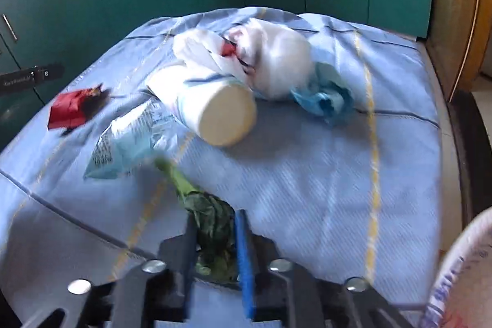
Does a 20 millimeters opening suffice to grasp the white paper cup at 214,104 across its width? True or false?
false
